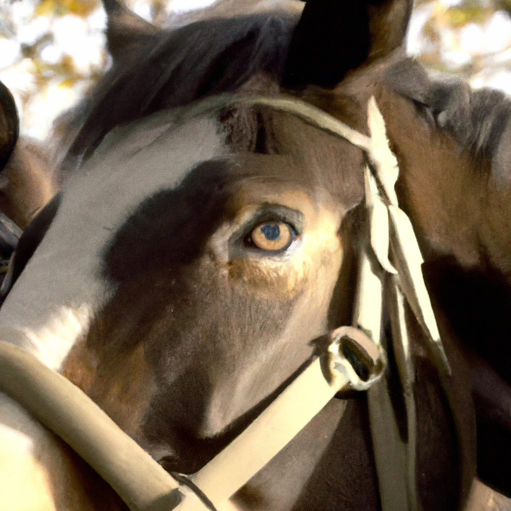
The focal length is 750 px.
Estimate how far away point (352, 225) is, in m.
0.59
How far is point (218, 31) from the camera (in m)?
0.63
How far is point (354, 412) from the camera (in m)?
0.60
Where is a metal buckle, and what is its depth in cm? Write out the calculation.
Position in the image: (355, 358)
Endpoints: (333, 331), (375, 381)
Span in pixels = sqrt((375 - 333)^2 + (381 - 331)^2) = 65 px
Actual span ≈ 5.0 cm
Distance = focal length * actual span / span in pixels = 750 * 5.0 / 65 = 57.7 cm
